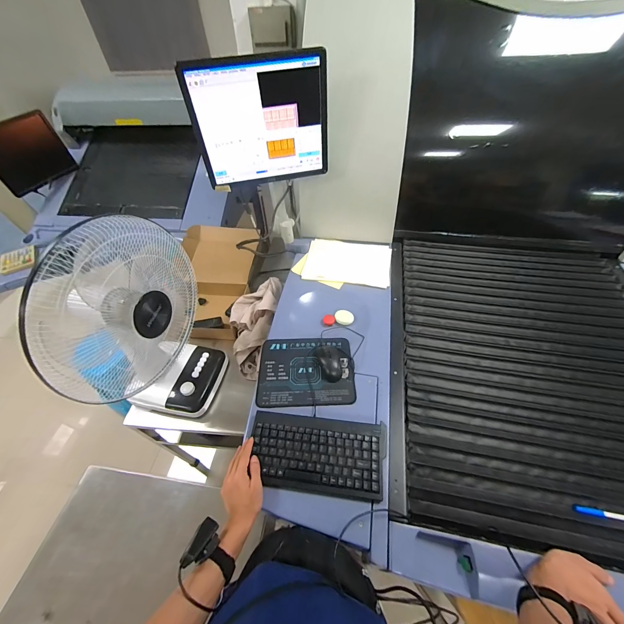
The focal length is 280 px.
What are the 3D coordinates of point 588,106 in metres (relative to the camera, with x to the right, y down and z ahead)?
(0.968, -0.720, 0.999)

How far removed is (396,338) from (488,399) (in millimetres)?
273

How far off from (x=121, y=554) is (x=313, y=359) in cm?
72.2

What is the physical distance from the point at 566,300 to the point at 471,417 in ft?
1.92

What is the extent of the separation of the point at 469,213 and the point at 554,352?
100.0cm

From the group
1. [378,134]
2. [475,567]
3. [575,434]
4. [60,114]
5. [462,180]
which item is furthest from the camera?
[60,114]

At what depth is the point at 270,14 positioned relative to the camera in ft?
4.20

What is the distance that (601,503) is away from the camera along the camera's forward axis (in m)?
0.57

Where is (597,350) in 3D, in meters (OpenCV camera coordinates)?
(0.796, 0.108, 0.792)

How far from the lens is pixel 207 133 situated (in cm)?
77.3

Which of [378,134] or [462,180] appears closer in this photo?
[378,134]

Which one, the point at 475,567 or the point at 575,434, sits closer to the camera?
the point at 475,567

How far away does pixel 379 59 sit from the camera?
0.82 m

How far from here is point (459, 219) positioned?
1.57 m

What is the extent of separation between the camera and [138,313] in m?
0.70

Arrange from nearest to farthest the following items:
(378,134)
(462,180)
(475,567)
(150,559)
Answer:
(475,567) < (150,559) < (378,134) < (462,180)

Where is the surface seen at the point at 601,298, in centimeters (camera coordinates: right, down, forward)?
(93.9, -4.2, 92.3)

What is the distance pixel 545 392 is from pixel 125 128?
236.0cm

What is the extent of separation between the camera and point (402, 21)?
0.81 metres

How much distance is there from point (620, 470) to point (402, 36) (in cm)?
121.2

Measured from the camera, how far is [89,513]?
78.7 centimetres

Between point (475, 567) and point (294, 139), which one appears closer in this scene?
point (475, 567)

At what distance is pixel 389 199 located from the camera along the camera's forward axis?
101.6cm
